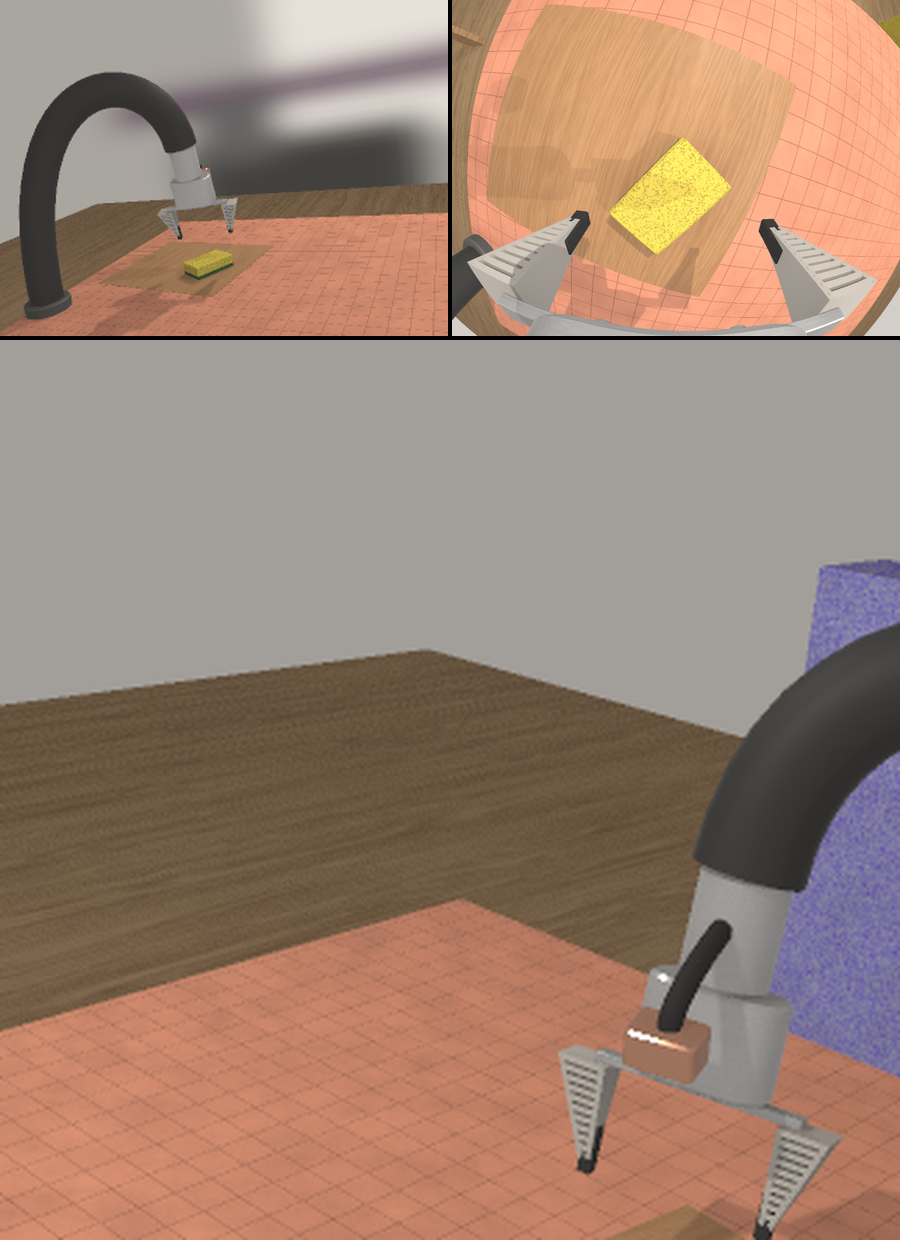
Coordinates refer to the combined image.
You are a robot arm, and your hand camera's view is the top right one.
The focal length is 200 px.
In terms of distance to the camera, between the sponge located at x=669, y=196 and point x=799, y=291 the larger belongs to the sponge located at x=669, y=196.
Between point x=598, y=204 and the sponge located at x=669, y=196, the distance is 7.8 centimetres.
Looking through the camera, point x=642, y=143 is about 18.3 centimetres away.
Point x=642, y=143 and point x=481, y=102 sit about 23.6 centimetres from each other.
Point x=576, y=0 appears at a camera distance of 15.6 centimetres.
